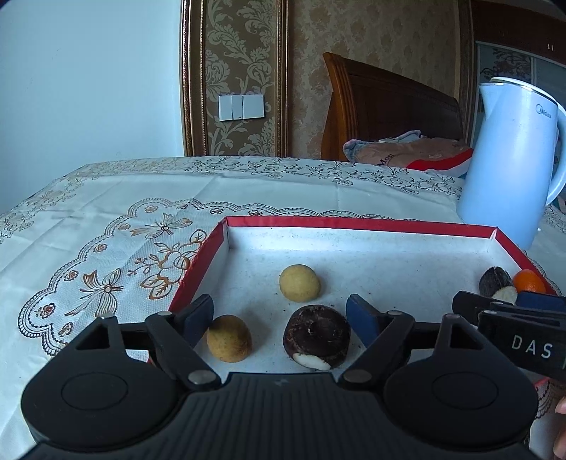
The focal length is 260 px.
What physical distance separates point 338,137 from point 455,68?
196.9 cm

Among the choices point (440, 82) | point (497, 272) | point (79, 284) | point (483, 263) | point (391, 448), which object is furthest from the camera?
point (440, 82)

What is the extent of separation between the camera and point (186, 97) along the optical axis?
28.35 inches

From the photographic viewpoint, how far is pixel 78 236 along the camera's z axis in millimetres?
276

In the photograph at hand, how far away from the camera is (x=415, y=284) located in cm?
21.2

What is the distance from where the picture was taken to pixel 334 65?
96.8 cm

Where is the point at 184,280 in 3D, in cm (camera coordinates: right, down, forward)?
(-6.6, 3.1, 17.2)

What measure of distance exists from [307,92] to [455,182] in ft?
2.572

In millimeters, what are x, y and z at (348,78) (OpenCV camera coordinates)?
(306, -704, 1011)

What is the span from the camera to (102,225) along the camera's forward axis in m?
0.301

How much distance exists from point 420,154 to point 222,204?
1.060m

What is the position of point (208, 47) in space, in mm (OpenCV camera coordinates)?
(-232, -607, 679)

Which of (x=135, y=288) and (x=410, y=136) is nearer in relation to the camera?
(x=135, y=288)

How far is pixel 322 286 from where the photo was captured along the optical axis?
0.215 m

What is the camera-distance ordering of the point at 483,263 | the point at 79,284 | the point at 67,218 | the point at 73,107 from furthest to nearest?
1. the point at 73,107
2. the point at 67,218
3. the point at 483,263
4. the point at 79,284

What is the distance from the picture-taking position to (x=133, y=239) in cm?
27.4

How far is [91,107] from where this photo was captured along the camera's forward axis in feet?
2.065

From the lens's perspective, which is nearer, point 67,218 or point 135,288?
point 135,288

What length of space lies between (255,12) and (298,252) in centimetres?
93.0

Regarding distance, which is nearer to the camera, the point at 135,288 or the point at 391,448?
the point at 391,448

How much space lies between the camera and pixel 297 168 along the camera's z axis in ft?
1.634

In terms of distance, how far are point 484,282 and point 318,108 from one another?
111.4 centimetres

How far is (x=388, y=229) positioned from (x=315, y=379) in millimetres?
216
